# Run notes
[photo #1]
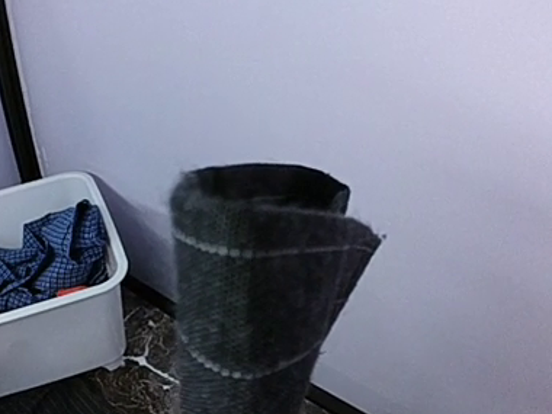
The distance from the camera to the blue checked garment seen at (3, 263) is 627 millimetres.
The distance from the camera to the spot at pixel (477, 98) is 356 millimetres.
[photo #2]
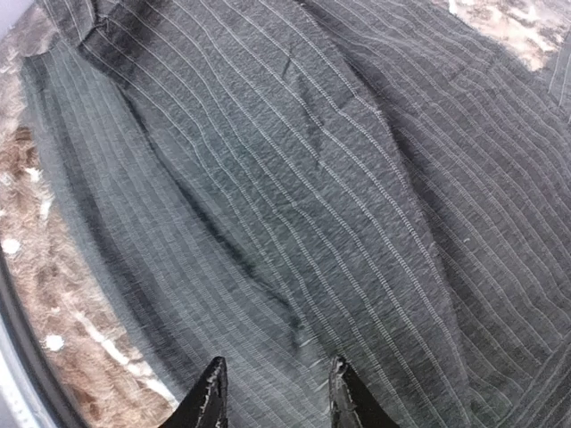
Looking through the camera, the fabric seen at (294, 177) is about 169 millimetres away.
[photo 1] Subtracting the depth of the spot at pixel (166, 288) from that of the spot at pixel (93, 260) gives -161 millimetres.
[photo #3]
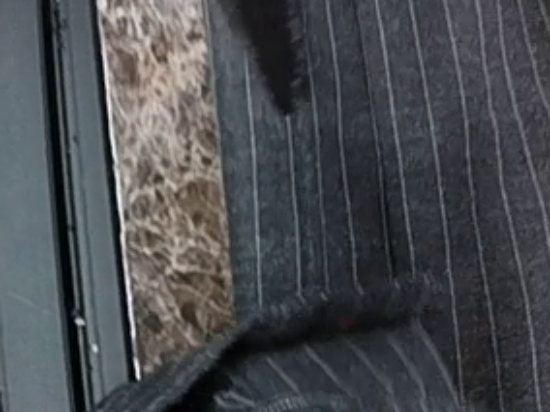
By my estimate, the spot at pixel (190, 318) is 192 millimetres from the camera.
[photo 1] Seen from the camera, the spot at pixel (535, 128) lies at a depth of 337 millimetres.
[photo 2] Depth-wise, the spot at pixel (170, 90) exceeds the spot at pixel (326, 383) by 56 millimetres.
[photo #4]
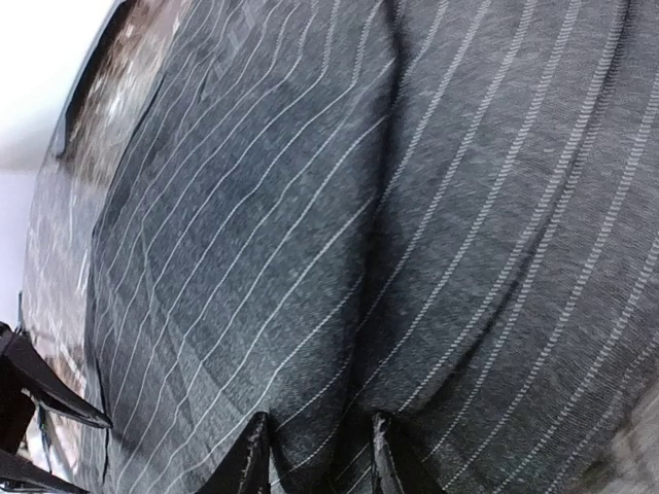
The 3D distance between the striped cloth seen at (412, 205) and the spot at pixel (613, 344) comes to 65 millimetres.
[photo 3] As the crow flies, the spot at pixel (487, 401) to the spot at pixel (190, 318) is 91 millimetres.
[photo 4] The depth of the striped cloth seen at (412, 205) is 94 millimetres.
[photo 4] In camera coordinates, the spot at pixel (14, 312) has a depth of 586 millimetres.
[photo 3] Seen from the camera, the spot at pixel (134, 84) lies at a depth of 210 millimetres.
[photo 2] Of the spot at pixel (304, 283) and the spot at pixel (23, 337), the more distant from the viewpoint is the spot at pixel (23, 337).
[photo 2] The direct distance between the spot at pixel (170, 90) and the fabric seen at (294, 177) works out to 120 millimetres.
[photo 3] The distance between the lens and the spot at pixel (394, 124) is 207 millimetres.
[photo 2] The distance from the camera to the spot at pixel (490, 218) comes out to 154 millimetres.
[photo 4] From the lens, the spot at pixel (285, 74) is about 128 millimetres away.
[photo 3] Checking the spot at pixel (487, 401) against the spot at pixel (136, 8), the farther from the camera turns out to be the spot at pixel (136, 8).
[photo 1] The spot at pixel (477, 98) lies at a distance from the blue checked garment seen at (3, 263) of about 624 millimetres.
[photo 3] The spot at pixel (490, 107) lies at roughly 212 millimetres from the camera.
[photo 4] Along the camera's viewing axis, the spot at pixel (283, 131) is 123 millimetres out.
